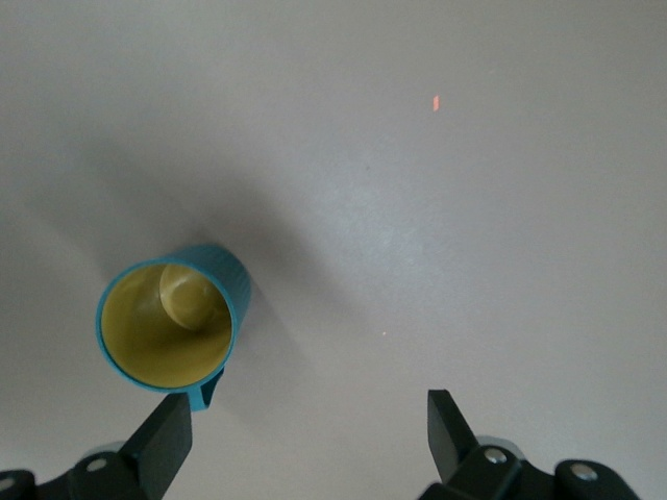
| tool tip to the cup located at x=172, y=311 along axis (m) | 0.16 |
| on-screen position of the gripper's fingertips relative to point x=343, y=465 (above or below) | above |
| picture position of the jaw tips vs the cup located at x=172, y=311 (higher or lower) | lower |
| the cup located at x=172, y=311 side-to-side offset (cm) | 12 to the left |
